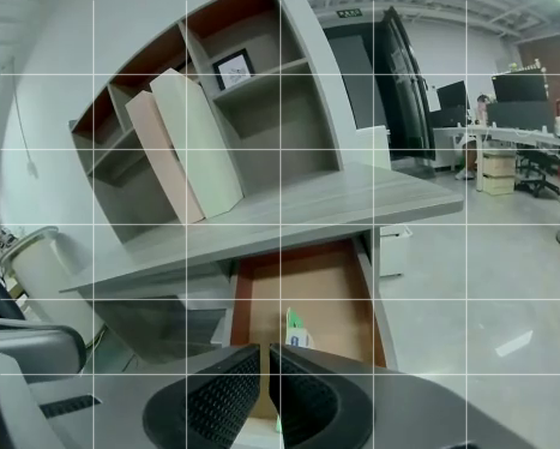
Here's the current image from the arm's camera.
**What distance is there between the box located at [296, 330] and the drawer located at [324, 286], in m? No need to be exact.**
Best guess: 0.11 m.

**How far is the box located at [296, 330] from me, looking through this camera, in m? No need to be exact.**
About 0.17 m from the camera.

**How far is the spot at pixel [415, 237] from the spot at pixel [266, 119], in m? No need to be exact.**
Approximately 1.27 m.

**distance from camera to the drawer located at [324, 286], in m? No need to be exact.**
The depth is 0.27 m.

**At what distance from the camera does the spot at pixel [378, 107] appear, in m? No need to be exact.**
Approximately 2.71 m.

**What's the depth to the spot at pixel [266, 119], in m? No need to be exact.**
I'd say 0.53 m.

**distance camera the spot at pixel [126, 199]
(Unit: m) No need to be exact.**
Approximately 0.67 m.

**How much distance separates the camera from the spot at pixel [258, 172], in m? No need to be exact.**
Looks like 0.59 m.

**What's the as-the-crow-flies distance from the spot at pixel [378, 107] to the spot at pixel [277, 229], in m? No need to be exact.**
Around 3.62 m, point to point.

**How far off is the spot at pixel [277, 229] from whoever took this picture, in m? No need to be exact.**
It's roughly 0.19 m from the lens.

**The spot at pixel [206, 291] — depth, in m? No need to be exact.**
It's about 0.28 m away.

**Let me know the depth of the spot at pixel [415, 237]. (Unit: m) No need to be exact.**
1.18 m, roughly.

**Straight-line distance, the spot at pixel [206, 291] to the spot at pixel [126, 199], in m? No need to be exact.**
Close to 0.73 m.

